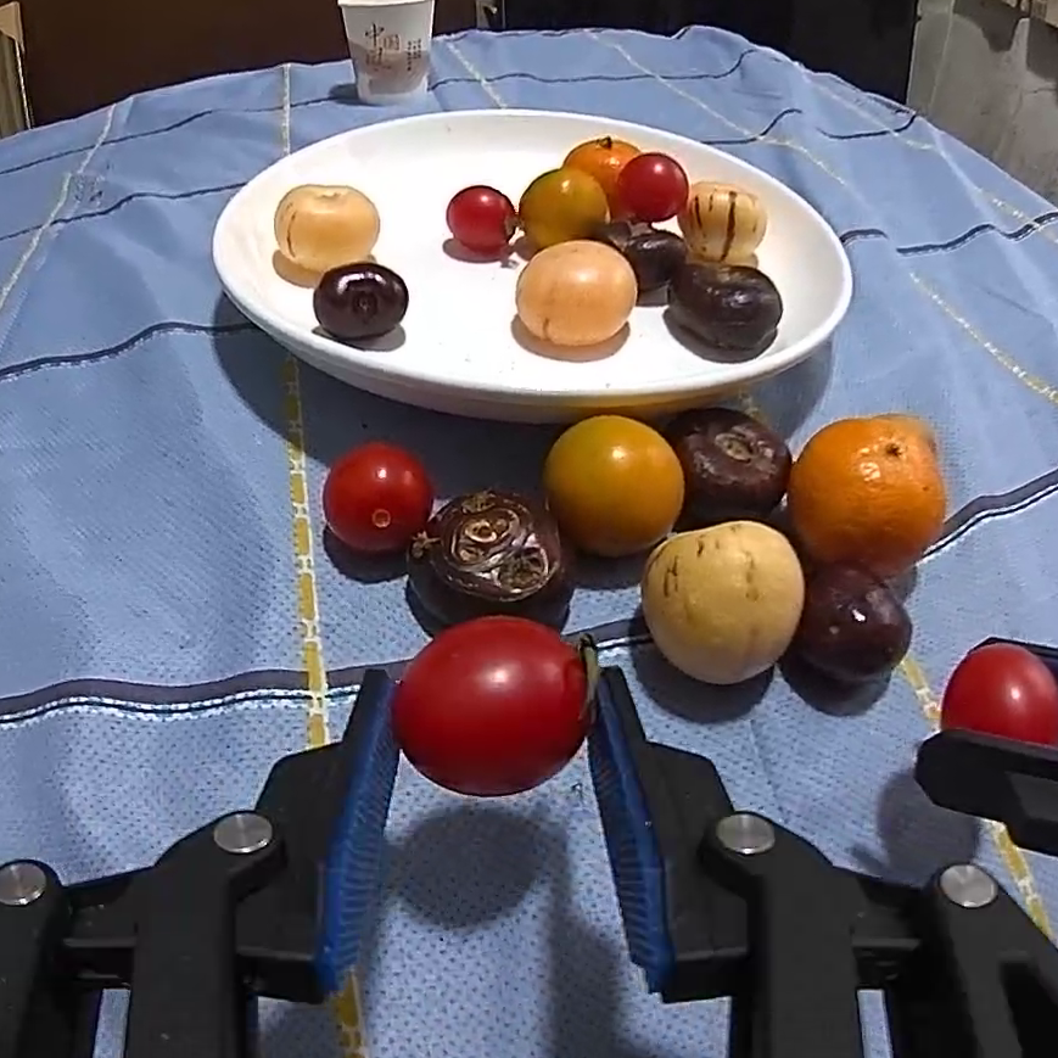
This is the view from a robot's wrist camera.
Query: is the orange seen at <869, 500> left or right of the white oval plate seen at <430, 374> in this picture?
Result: right
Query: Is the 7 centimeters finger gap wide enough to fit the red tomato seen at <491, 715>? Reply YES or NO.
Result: YES
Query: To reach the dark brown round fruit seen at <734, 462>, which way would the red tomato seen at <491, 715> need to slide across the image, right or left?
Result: right
